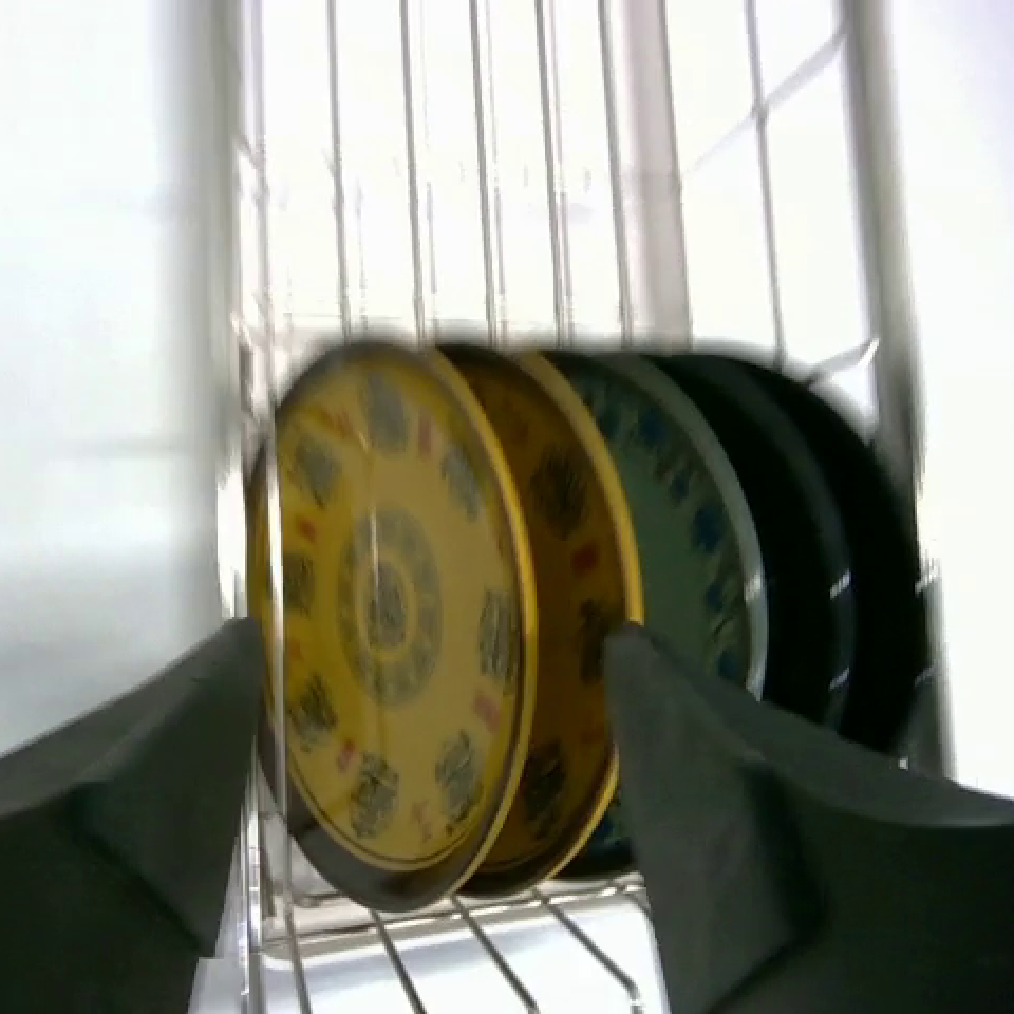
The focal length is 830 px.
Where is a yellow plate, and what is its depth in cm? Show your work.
Pixel: (408, 607)
Edge pixels: (403, 351), (412, 906)
Apparent size = √((412 − 403)² + (906 − 351)²) = 555 px
True size ≈ 13.9 cm
Depth = focal length × true size ÷ apparent size = 830 × 13.9 ÷ 555 = 20.8 cm
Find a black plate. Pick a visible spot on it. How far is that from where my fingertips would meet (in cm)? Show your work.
Where the fingertips would meet: pixel (434, 638), depth ≈ 14.9 cm
Black plate: pixel (808, 565), depth ≈ 19.1 cm
Ahead = object depth − fingertip depth = 19.1 − 14.9 = 4.2 cm
Right of the fingertips ≈ 8.5 cm
Down from the fingertips ≈ -1.1 cm
Straight-line distance = √(ahead² + right² + down²) = √(4.2² + 8.5² + (-1.1)²) = 9.5 cm
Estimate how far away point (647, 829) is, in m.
0.120
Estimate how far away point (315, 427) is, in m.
0.242
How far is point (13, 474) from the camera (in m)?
0.290
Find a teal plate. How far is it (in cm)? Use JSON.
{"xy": [681, 486], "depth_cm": 20.4}
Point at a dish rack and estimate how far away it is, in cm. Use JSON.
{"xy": [347, 220], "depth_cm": 32.0}
